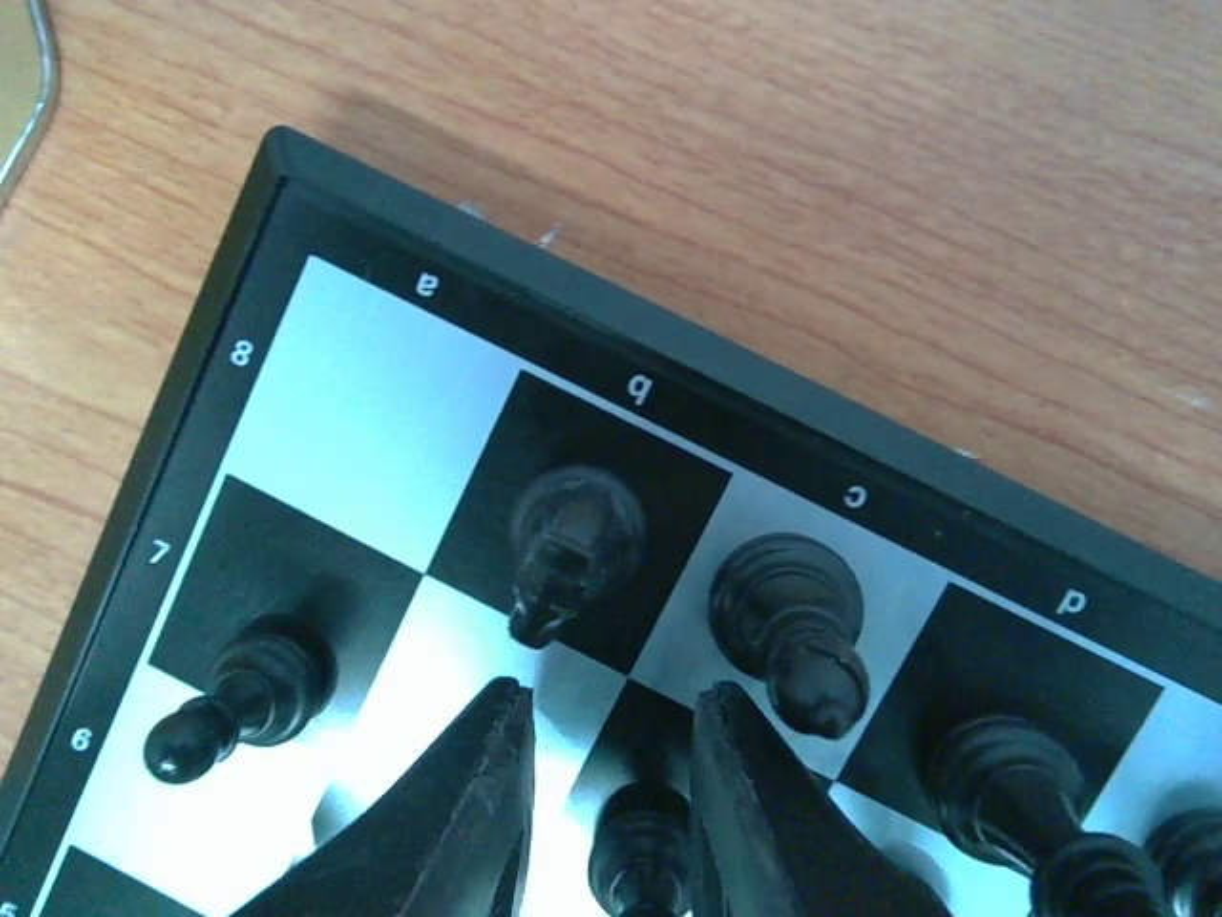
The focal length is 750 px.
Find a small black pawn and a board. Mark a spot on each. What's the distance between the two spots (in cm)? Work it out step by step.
Small black pawn: at (273, 677), depth: about 10.0 cm
Board: at (388, 362), depth: about 10.1 cm
Offset in the image plane: about 4.5 cm
Depth offset = 10.1 - 10.0 = 0.1 cm
Distance = sqrt(offset in the image plane^2 + depth offset^2) = sqrt(4.5^2 + 0.1^2) = 4.5 cm
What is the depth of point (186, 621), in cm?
10.7
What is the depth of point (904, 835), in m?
0.10
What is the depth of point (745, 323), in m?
0.11
